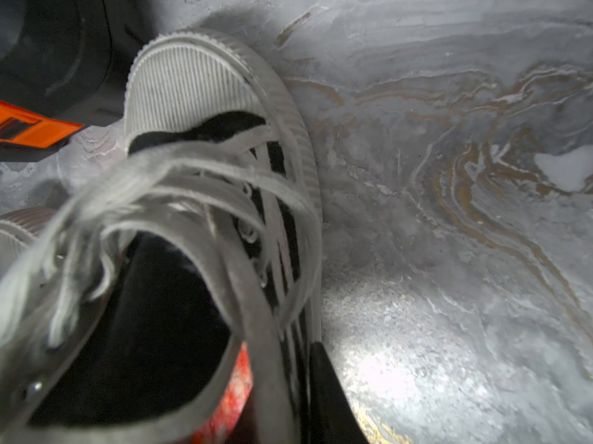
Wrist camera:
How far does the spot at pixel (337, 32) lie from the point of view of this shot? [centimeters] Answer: About 13.2 centimeters.
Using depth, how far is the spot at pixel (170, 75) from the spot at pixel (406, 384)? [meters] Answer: About 0.197 meters.
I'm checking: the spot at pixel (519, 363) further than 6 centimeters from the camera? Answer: Yep.
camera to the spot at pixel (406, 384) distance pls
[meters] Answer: About 0.131 meters.
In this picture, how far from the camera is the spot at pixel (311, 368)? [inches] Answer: About 3.2 inches.
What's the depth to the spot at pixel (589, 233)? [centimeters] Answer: About 10.9 centimeters.
